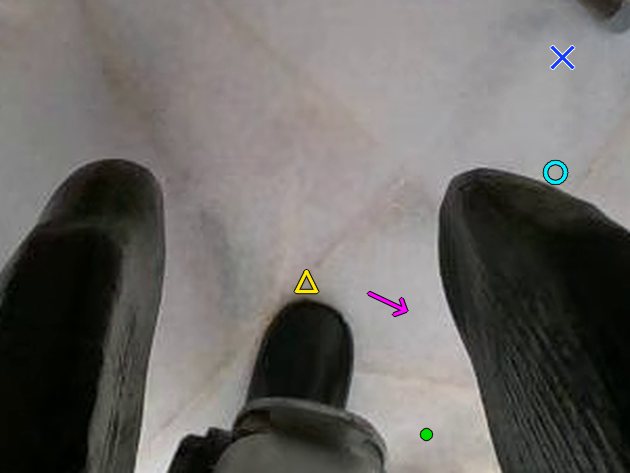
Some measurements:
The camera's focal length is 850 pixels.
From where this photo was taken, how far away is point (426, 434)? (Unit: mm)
From the look of it, point (426, 434) is 666 mm from the camera.
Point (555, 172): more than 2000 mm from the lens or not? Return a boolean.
False
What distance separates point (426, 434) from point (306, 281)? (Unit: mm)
The straight-line distance between point (426, 434) and point (306, 281) is 142 mm.
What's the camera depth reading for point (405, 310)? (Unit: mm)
Seen from the camera, point (405, 310) lies at a depth of 668 mm.
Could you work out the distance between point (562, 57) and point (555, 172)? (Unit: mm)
A straight line from point (562, 57) to point (555, 172) would be 91 mm long.
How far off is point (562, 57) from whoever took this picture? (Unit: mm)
Measured from the camera, point (562, 57) is 675 mm away.
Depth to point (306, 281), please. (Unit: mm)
The distance from the camera to point (306, 281) is 667 mm.
